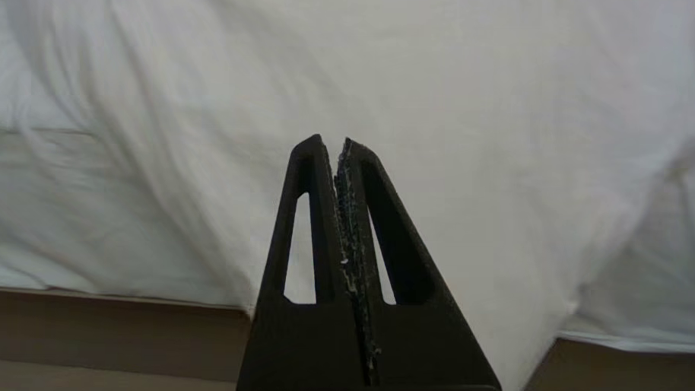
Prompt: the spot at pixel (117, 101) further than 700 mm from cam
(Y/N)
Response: N

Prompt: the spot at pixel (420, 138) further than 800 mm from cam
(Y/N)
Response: N

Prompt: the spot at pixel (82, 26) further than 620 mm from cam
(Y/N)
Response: N

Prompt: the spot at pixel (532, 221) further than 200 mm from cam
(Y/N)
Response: Y

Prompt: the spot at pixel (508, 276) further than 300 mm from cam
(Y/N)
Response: Y

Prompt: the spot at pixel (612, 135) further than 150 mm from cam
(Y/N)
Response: Y

